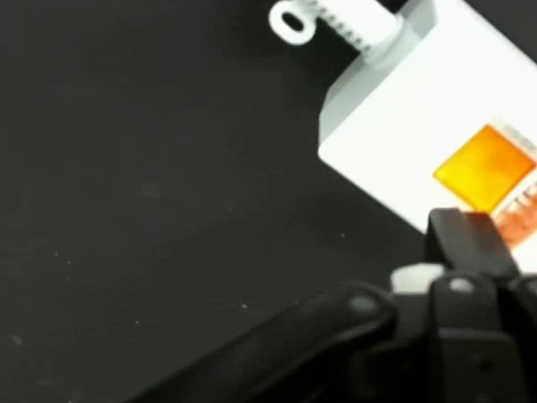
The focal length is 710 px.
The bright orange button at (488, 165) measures 2.0 cm across.
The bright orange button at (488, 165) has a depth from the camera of 19.1 cm.
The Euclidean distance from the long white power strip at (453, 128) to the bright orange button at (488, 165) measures 1.5 cm.
